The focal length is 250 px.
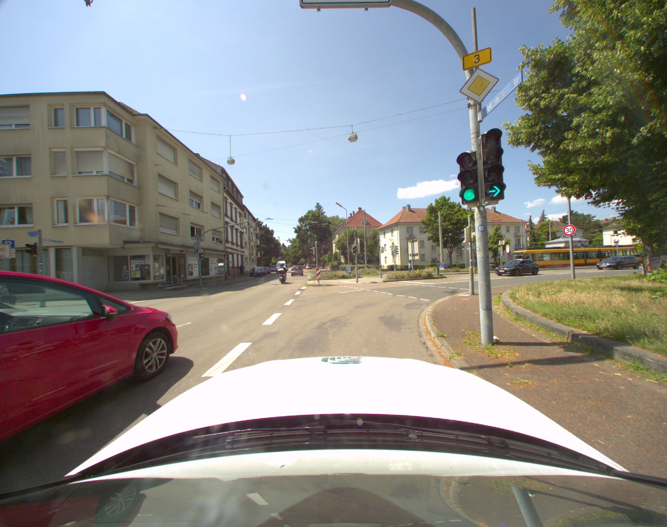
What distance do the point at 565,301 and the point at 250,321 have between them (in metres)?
7.79

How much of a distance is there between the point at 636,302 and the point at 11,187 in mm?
28763

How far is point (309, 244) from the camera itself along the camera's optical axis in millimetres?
50990

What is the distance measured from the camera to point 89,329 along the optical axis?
258 cm

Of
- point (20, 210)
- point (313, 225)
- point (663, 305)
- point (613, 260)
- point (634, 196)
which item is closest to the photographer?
point (663, 305)

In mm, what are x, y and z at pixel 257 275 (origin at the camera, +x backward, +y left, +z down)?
(-38081, 12315, 2049)

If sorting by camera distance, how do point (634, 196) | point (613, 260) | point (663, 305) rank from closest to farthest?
point (663, 305), point (634, 196), point (613, 260)

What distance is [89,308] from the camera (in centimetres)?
266

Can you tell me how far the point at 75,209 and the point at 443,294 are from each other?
2182 cm

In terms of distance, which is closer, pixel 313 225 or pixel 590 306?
pixel 590 306

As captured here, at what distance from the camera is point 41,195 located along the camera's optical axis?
15233 mm

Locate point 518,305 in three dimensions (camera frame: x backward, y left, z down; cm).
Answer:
(-632, -458, 109)

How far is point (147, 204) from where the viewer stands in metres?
17.8

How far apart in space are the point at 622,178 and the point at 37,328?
13.4m

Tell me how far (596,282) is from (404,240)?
41.8 meters

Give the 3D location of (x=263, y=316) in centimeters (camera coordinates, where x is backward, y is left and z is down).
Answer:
(-735, 219, 159)

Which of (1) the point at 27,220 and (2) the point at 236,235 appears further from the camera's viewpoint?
(2) the point at 236,235

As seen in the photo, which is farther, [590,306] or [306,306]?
[306,306]

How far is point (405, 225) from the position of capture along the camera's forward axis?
5226 centimetres

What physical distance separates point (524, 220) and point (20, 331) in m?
74.7

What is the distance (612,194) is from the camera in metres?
7.44

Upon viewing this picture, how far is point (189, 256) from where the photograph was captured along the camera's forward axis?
22130 millimetres

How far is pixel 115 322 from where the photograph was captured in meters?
2.91
